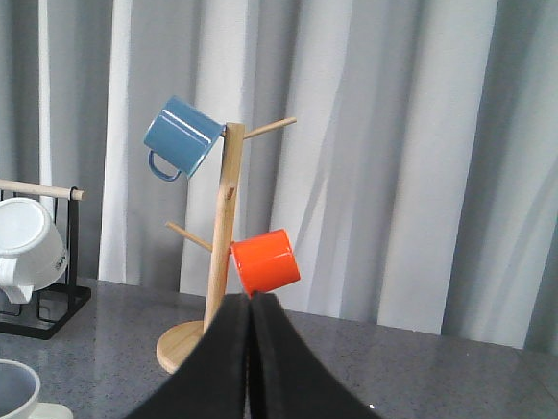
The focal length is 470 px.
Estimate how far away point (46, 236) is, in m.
0.553
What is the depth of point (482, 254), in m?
0.685
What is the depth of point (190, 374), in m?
0.077
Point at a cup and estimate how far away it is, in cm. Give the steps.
Location: (181, 134)
Edges: (151, 123), (203, 159)
Apparent size = sqrt((203 - 151)^2 + (159 - 123)^2) = 63 px
Physical size ≈ 6.7 cm
Distance from the camera = focal length * physical size / apparent size = 470 * 6.7 / 63 = 50.0 cm
